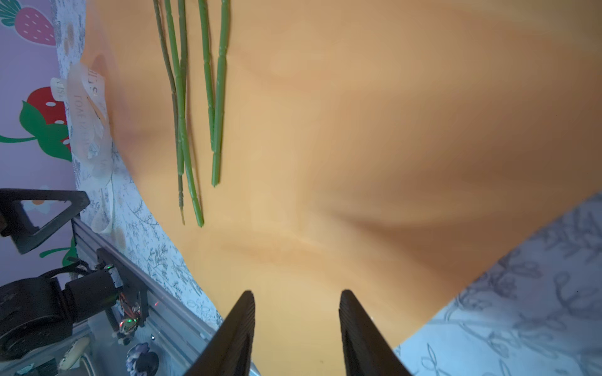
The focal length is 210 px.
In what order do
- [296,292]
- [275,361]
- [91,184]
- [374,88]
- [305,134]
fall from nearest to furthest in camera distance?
[374,88] → [305,134] → [296,292] → [275,361] → [91,184]

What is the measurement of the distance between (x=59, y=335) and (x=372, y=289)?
0.414 metres

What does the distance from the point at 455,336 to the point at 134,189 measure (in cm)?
39.2

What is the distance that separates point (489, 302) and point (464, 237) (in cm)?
3.0

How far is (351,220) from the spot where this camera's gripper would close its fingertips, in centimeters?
5.9

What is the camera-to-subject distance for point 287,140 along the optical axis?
152mm

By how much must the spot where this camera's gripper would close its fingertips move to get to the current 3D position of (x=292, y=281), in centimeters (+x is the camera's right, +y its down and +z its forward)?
(-0.3, 2.1, 7.1)

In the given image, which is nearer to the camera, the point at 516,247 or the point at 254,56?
the point at 516,247

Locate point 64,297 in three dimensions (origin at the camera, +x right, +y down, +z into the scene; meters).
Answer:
(-0.339, 0.155, 0.307)

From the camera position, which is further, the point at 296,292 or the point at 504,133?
the point at 296,292

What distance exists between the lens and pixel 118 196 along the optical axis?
356mm

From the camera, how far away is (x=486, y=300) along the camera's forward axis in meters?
0.100

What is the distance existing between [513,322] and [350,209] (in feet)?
0.282

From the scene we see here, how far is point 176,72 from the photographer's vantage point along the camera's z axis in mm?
214

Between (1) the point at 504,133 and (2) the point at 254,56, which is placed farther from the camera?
(2) the point at 254,56

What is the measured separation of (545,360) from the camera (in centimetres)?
9.2

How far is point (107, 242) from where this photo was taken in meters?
0.415

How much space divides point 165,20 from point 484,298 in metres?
0.329

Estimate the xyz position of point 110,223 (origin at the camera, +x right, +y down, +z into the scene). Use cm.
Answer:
(-34.1, 6.9, 38.5)

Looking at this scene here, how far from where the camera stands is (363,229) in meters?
0.129

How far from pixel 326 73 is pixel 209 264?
208 mm

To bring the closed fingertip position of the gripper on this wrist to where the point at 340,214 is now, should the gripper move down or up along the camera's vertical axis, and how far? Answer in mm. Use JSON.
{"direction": "up", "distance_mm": 32}

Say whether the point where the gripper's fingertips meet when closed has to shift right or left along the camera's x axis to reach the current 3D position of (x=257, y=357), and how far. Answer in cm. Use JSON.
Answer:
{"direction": "left", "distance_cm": 3.7}

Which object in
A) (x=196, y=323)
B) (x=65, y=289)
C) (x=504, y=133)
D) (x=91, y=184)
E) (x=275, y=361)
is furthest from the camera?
(x=91, y=184)

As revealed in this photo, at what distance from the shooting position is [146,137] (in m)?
0.271

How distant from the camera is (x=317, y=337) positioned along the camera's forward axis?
0.159 metres

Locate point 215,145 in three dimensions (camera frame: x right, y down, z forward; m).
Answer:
(-0.073, -0.032, 0.191)
